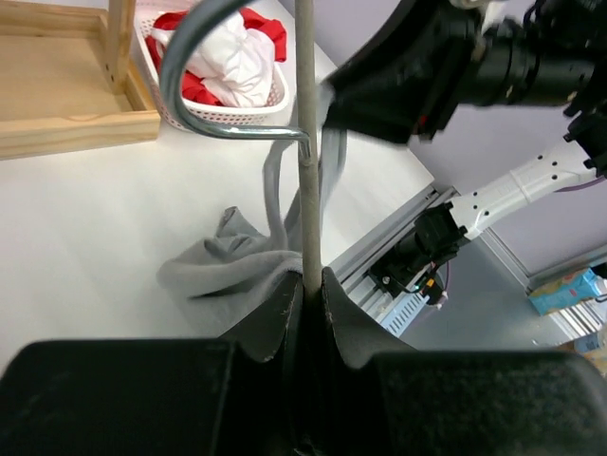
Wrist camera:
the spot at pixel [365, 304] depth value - 25 inches.
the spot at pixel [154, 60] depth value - 23 inches.
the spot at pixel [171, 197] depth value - 22 inches.
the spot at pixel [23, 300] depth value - 16 inches.
